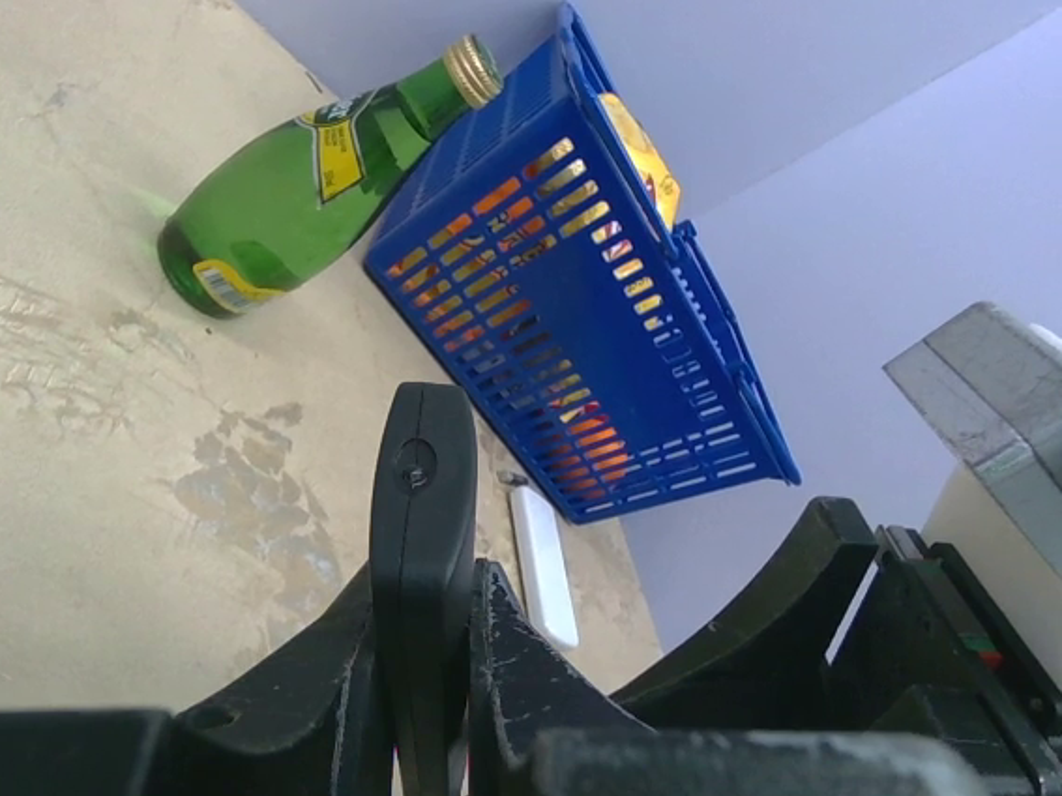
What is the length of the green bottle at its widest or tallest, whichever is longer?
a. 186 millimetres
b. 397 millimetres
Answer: a.
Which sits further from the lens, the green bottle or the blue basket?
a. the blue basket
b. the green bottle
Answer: a.
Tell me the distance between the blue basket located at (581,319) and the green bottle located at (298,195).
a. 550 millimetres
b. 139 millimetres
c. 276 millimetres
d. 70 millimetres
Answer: c.
